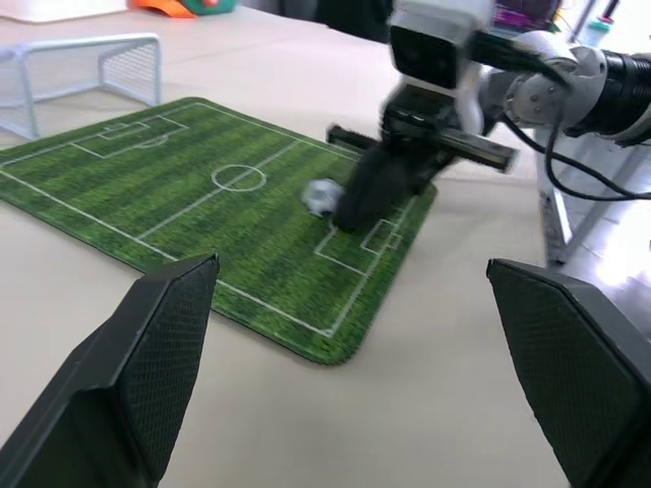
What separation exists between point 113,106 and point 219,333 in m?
0.257

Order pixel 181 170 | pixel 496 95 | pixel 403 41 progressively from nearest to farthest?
pixel 403 41 < pixel 181 170 < pixel 496 95

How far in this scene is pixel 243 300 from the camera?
17.3 centimetres

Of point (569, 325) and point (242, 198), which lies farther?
point (242, 198)

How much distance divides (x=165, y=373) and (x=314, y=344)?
3.72 inches

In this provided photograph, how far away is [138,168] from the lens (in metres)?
0.247

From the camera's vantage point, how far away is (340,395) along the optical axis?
146 millimetres

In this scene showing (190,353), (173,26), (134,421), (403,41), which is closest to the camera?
(134,421)

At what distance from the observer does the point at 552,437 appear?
75mm

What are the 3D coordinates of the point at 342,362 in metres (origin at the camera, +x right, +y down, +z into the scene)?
(0.007, 0.047, 0.158)

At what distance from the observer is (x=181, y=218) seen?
21.2 cm

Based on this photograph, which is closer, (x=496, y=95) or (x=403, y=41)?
(x=403, y=41)

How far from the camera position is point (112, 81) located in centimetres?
35.7

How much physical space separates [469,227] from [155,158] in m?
0.210

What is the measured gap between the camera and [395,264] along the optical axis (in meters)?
0.214

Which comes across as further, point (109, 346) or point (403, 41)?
point (403, 41)

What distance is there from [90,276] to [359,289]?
119mm

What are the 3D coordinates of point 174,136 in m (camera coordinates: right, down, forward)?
(-0.108, -0.078, 0.291)

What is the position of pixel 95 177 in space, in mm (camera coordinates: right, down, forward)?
(-131, -38, 229)

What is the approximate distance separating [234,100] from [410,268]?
0.260m

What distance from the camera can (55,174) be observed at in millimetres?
225

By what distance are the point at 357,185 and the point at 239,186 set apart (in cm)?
7.3

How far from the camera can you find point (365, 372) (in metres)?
0.157
